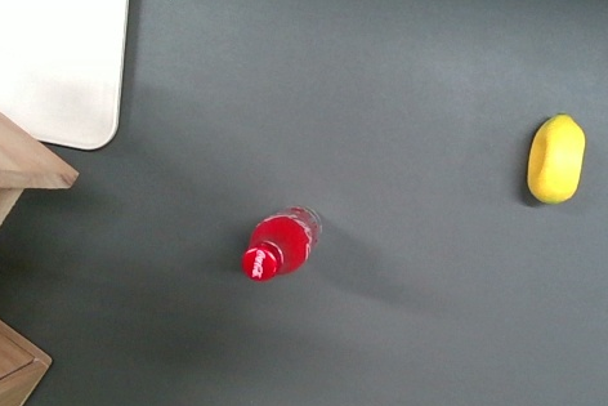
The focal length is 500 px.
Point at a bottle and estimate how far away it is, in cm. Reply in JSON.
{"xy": [284, 240], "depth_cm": 39.7}
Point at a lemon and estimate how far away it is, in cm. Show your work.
Location: (555, 156)
Opposite edges: (549, 203), (562, 113)
Size in the image = √((562 − 549)² + (203 − 113)²) = 91 px
Physical size ≈ 8.7 cm
Depth = focal length × physical size ÷ size in the image = 500 × 8.7 ÷ 91 = 47.8 cm
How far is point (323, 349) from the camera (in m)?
0.575
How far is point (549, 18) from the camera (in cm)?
48.6
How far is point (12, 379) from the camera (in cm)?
53.2
